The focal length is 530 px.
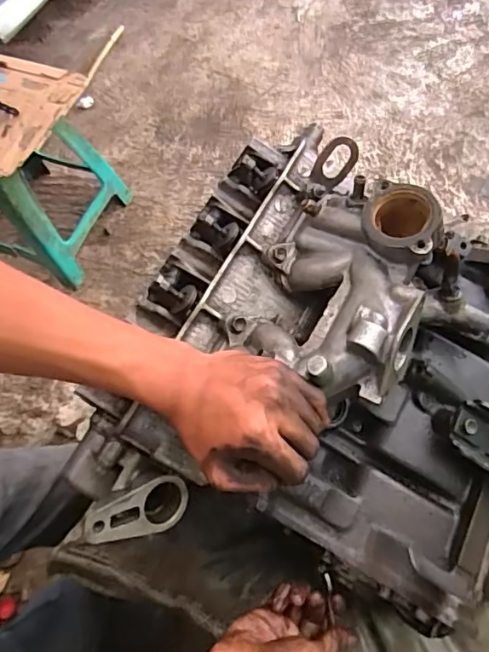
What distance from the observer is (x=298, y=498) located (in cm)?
47.6

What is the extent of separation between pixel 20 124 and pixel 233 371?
0.924m

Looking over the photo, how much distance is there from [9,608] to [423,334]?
101.2cm

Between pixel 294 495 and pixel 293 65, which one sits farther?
pixel 293 65

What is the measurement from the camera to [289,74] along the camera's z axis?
1.604 m

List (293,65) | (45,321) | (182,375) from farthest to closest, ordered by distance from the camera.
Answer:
(293,65)
(182,375)
(45,321)

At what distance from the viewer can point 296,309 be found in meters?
0.490

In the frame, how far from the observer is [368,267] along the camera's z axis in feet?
1.406

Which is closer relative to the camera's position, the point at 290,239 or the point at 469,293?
the point at 290,239

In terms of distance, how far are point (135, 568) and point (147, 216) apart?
3.466ft

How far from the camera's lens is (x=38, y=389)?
1.337m

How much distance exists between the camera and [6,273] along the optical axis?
32.8cm

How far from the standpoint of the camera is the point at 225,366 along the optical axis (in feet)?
1.314

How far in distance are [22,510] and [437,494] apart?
462 mm

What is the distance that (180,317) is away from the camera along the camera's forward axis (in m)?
0.481

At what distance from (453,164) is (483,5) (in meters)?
0.699

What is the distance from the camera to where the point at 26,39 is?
1.766 meters

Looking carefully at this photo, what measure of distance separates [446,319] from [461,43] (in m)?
1.525

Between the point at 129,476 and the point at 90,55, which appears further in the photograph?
the point at 90,55

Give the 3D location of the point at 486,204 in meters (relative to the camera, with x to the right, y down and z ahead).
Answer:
(0.678, -0.356, 1.381)

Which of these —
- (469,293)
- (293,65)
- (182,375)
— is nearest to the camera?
(182,375)

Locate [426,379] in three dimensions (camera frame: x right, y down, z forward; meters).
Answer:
(0.171, 0.041, 0.493)

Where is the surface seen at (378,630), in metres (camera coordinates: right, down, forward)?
(0.145, 0.299, 0.605)
